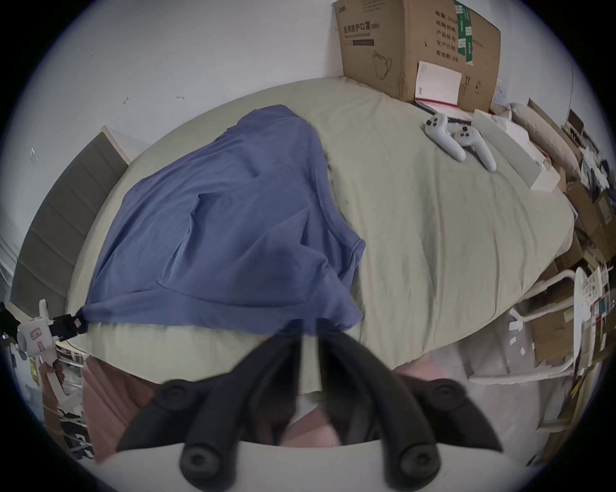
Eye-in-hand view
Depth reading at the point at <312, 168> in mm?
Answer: roughly 251 millimetres
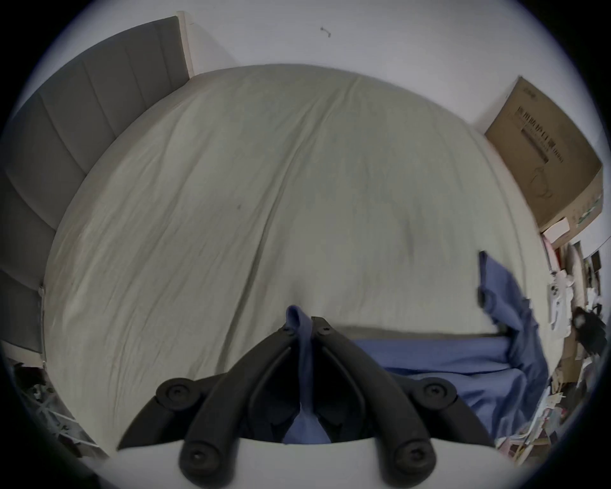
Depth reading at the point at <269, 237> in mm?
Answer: roughly 163 millimetres
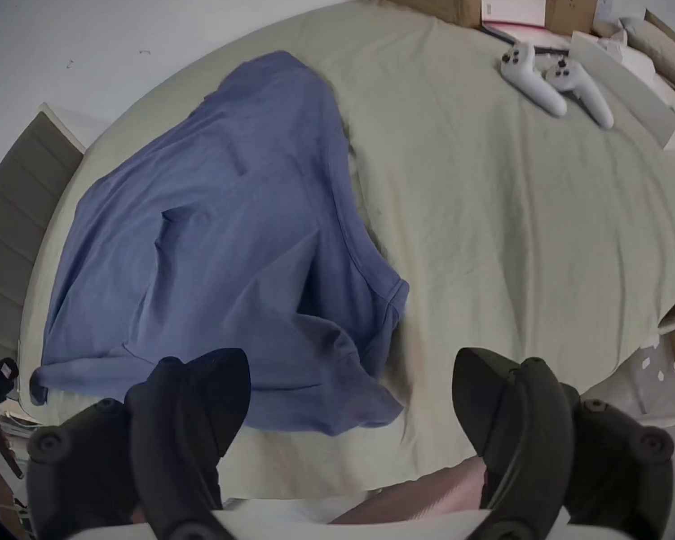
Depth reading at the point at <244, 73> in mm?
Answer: roughly 323 millimetres
